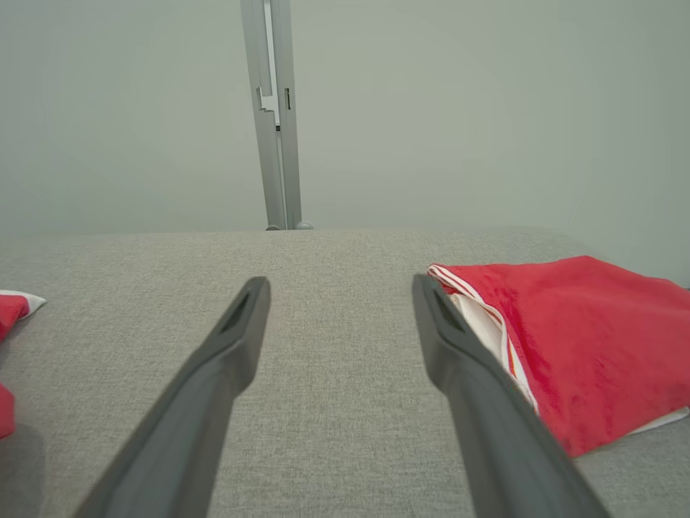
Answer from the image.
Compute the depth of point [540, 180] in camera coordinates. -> 73.5 cm
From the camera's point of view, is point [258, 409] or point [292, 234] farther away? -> Point [292, 234]
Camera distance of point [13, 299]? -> 26.5 cm
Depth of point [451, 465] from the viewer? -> 19.3 cm
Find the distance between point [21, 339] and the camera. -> 25.5 cm
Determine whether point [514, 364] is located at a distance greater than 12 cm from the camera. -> Yes
